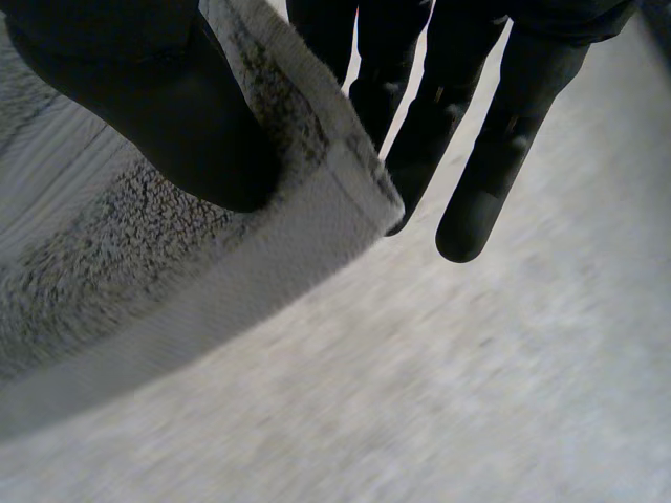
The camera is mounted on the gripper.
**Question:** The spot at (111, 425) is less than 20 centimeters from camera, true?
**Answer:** No.

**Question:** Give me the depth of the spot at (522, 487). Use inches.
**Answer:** 25.7 inches.

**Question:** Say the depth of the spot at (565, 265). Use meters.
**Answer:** 0.759 meters.

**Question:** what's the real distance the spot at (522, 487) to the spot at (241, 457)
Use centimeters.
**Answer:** 46.3 centimeters.

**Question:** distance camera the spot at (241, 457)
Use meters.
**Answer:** 0.487 meters.

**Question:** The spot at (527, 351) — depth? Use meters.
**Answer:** 0.695 meters.

